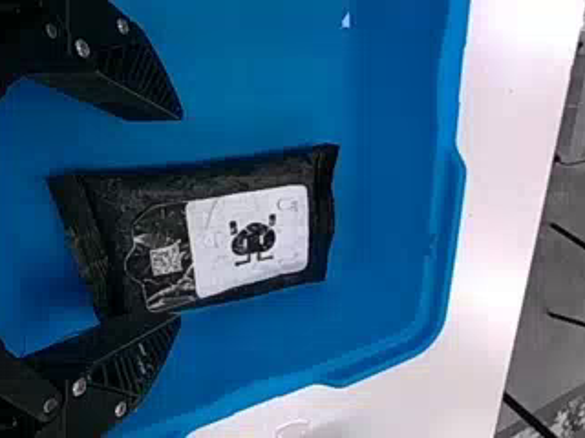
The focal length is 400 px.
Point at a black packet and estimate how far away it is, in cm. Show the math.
Location: (194, 236)
Opposite edges: (70, 248), (334, 218)
Apparent size = sqrt((334 - 70)**2 + (248 - 218)**2) = 266 px
True size ~ 13.8 cm
Distance from the camera = focal length * true size / apparent size = 400 * 13.8 / 266 = 20.8 cm
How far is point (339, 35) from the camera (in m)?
0.226
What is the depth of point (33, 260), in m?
0.188
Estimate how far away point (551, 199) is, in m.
1.665
